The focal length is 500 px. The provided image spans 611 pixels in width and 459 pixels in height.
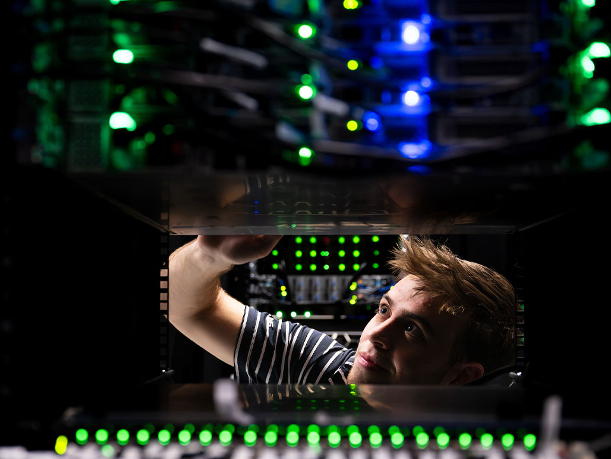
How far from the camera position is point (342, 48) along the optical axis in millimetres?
529

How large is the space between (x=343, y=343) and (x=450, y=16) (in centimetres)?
83

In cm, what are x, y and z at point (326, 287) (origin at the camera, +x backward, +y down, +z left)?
(-111, 13, -5)

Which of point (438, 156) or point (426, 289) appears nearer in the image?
point (438, 156)

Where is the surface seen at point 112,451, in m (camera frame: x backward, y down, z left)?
(-0.48, 0.21, 0.18)

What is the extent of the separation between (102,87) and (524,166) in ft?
1.44

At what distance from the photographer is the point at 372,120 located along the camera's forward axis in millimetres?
540

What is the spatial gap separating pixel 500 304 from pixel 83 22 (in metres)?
1.00

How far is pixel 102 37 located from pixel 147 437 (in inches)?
16.1

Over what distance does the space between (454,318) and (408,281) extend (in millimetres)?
137

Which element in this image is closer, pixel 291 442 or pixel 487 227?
pixel 291 442

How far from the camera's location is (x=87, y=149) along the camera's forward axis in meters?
0.52

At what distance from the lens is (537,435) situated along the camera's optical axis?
1.62ft

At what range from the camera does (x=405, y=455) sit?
458 millimetres

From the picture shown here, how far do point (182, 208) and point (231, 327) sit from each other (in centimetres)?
57

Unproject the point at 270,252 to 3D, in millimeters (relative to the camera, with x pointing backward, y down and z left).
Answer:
(-1056, 48, 73)

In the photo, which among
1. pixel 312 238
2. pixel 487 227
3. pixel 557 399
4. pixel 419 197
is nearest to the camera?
pixel 557 399

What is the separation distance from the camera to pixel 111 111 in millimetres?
512

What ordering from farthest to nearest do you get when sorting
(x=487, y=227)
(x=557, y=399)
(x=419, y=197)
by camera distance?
(x=487, y=227) > (x=419, y=197) > (x=557, y=399)

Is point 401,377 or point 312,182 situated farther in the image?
point 401,377

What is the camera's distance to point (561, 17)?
519mm

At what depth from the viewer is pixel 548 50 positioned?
1.66ft

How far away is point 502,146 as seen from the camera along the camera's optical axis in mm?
480
